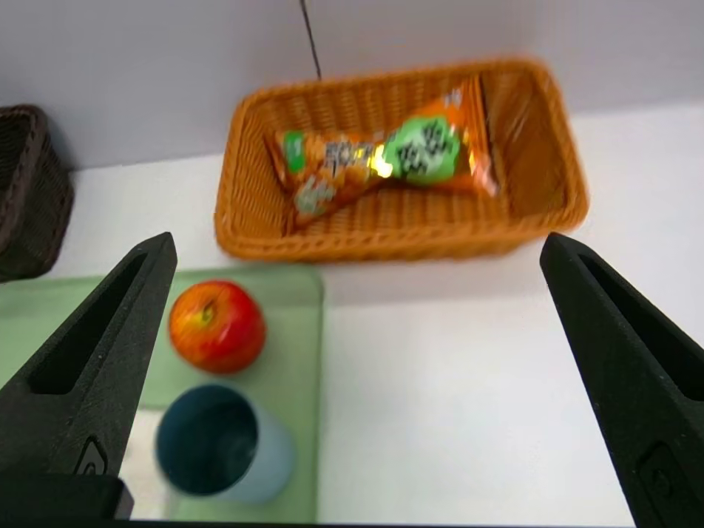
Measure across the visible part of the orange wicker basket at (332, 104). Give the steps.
True span ≈ 29.3 cm
Opposite edges: (219, 190), (573, 148)
Span in pixels = √((573 − 219)² + (190 − 148)²) = 356 px
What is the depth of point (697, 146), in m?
0.45
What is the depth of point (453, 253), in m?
0.42
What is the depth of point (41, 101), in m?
0.51
